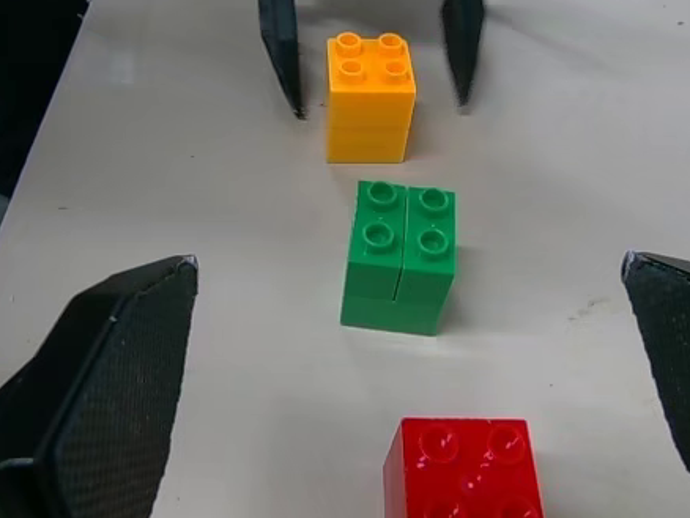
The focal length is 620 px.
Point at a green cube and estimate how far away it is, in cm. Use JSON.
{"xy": [380, 221], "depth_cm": 17.7}
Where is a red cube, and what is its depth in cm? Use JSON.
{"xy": [463, 506], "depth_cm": 13.1}
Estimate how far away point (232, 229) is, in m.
0.214
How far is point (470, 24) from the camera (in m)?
0.252
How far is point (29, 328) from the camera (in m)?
0.187
